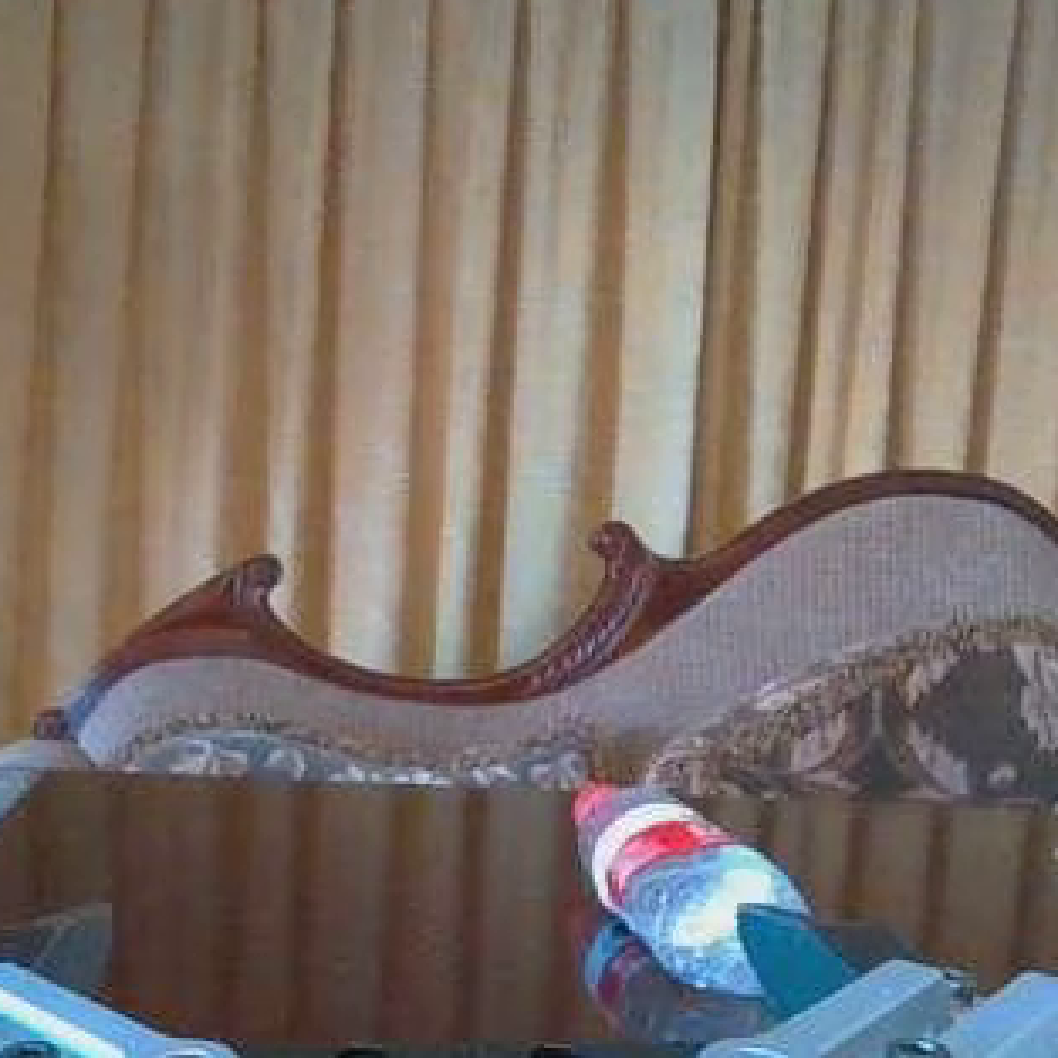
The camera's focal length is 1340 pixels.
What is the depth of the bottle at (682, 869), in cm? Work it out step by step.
Physical size ≈ 6.4 cm
Edge pixels: (639, 938), (710, 826)
Size in pixels = √((710 - 639)² + (938 - 826)²) = 133 px
Distance = focal length × physical size / size in pixels = 1340 × 6.4 / 133 = 64.5 cm
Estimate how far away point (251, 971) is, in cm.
59.3
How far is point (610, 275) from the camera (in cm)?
260.2
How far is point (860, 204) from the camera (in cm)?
263.5
